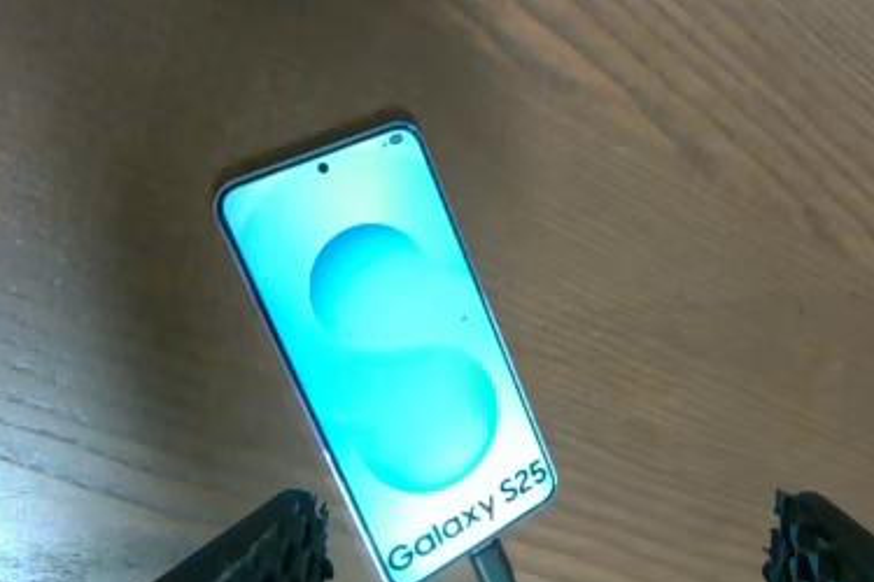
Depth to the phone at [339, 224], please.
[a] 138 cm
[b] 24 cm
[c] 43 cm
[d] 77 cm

b

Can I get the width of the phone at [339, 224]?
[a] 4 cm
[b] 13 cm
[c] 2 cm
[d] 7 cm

d

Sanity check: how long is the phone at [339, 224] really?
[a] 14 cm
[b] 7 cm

a

